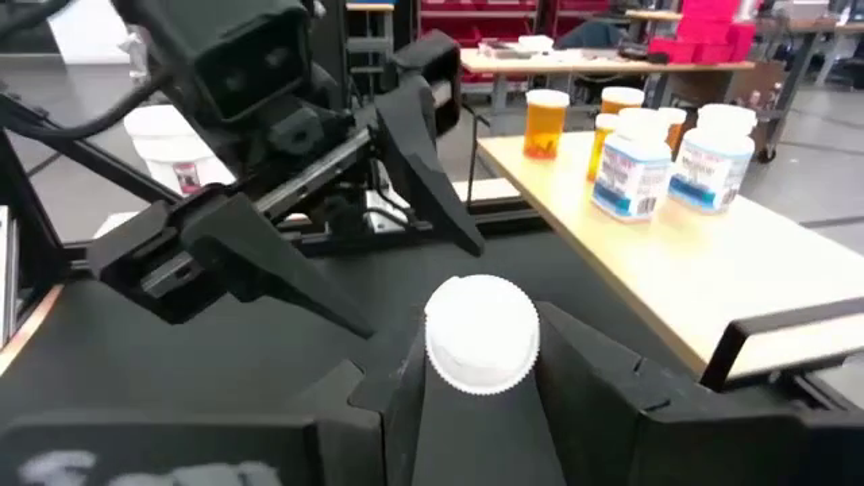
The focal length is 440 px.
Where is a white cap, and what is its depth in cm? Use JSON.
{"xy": [481, 312], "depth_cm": 9.8}
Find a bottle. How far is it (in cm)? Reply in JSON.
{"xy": [716, 153], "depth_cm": 36.3}
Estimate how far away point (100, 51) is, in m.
4.453
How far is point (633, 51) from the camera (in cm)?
268.4
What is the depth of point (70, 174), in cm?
271.6
